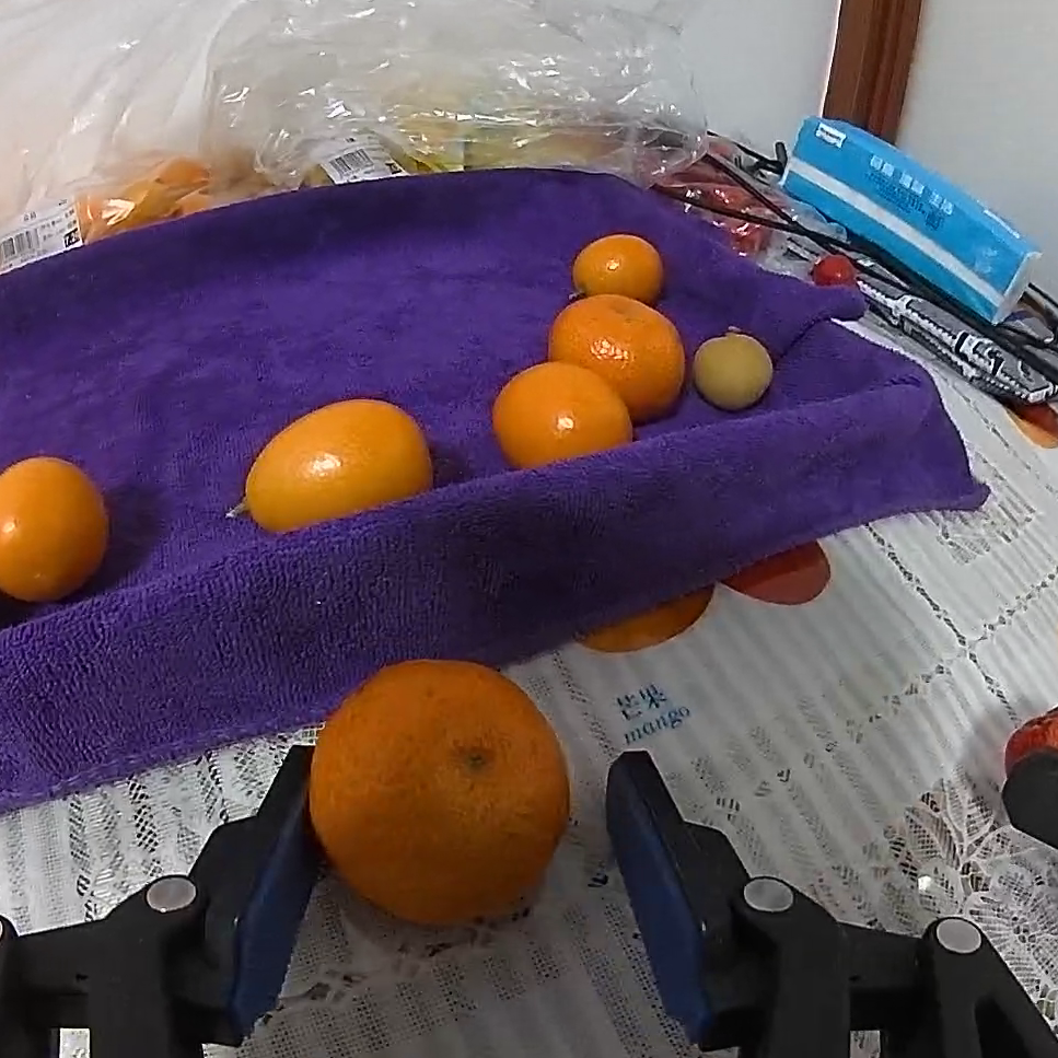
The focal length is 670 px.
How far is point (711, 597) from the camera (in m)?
0.158
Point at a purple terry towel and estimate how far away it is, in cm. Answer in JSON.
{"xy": [152, 357], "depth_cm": 21.1}
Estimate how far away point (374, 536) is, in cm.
11.4
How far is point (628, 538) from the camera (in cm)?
13.8
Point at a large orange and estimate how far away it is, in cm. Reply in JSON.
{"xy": [438, 786], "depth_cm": 9.2}
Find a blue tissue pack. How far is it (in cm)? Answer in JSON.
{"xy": [845, 174], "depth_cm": 28.9}
